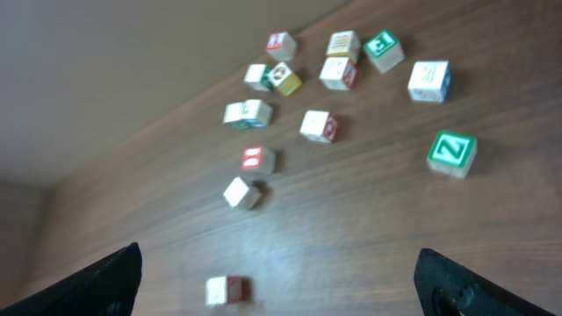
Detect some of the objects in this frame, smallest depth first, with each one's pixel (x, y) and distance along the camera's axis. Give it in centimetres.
1. wooden letter block: [452, 154], 24.6 cm
2. wooden letter block: [429, 81], 28.0 cm
3. wooden letter block: [384, 50], 31.9 cm
4. wooden letter block: [321, 126], 33.5 cm
5. wooden letter block: [227, 290], 33.6 cm
6. wooden letter block: [337, 73], 34.8 cm
7. wooden letter block: [346, 43], 35.4 cm
8. wooden letter block: [240, 195], 36.8 cm
9. wooden letter block: [261, 160], 37.3 cm
10. wooden letter block: [282, 77], 39.8 cm
11. wooden letter block: [255, 112], 40.7 cm
12. wooden letter block: [281, 46], 42.3 cm
13. wooden letter block: [256, 75], 42.9 cm
14. wooden letter block: [233, 118], 43.0 cm

